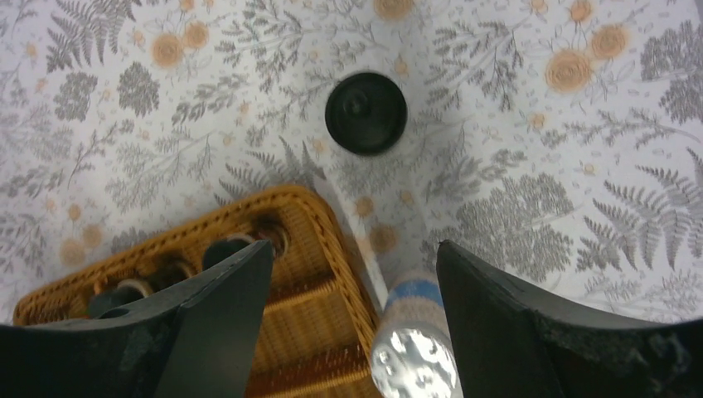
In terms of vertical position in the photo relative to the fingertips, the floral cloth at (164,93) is further up.
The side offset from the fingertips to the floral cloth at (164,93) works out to 8.8 inches left.
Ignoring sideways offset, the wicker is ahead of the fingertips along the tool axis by 2.7 inches.
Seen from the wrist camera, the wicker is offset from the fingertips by 1.5 inches left.
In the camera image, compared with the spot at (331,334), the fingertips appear higher.
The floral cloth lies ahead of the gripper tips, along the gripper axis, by 11.2 inches.
